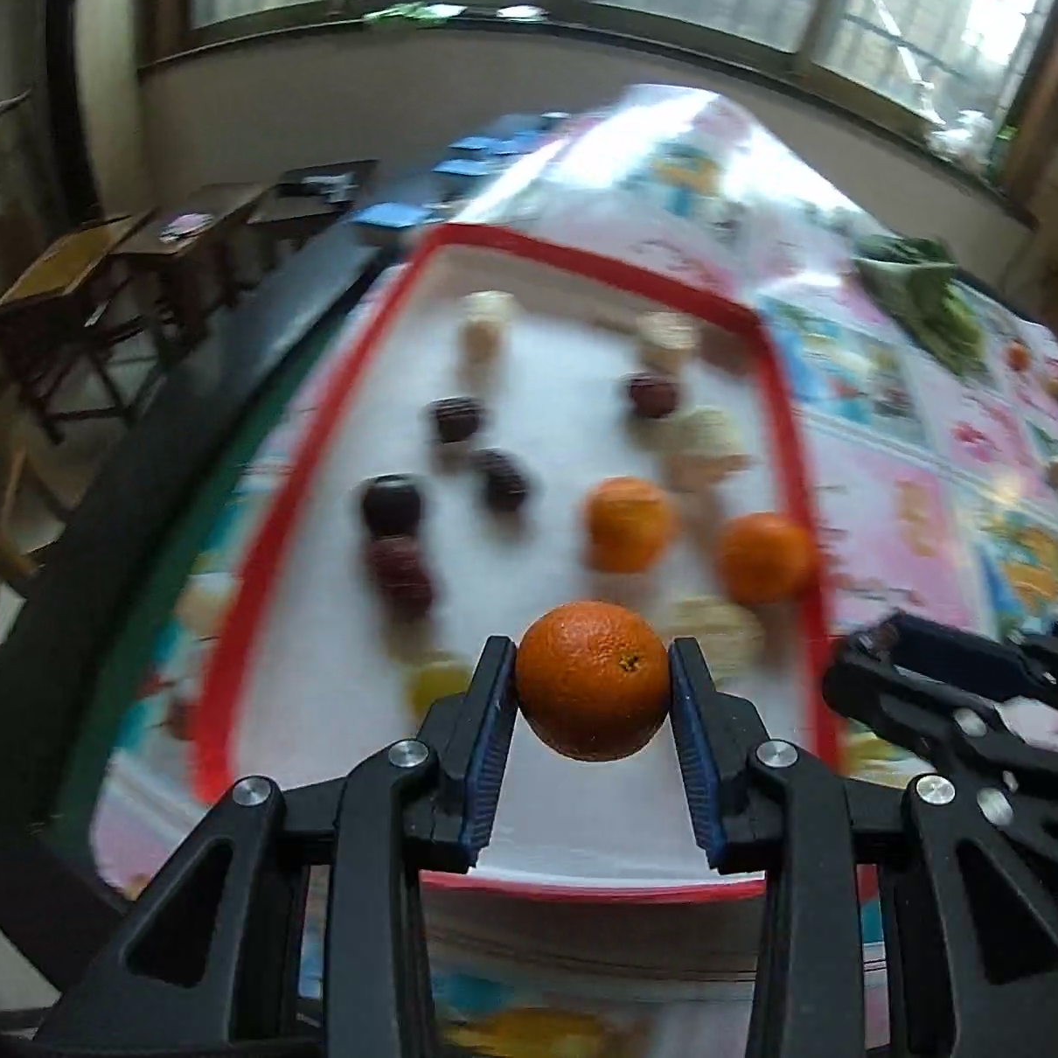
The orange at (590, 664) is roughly 3 cm across.
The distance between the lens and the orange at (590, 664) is 10 cm.
